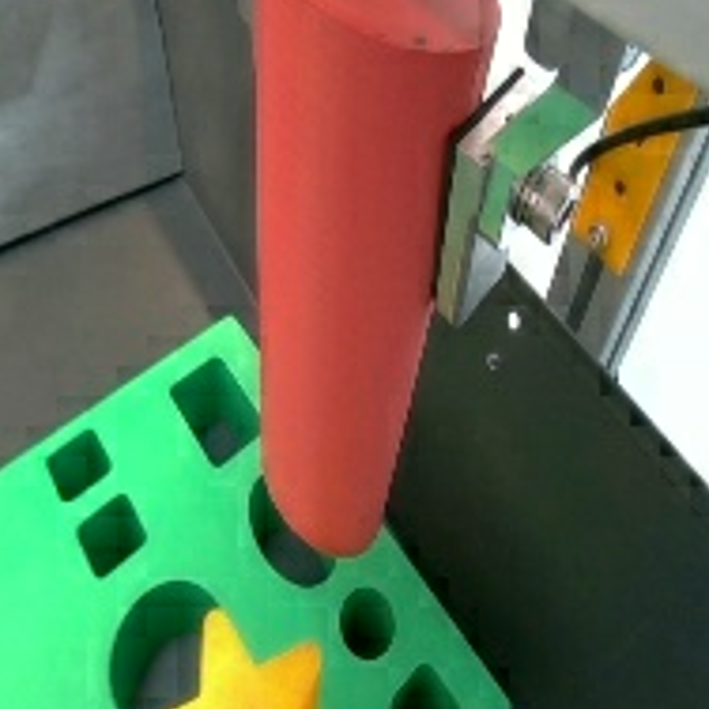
depth reading for the spot at (461,473) (cm): 32.1
depth excess of the spot at (394,533) over the spot at (673,50) (cm): 30.1
further back: the spot at (409,141) or the spot at (367,424): spot at (367,424)
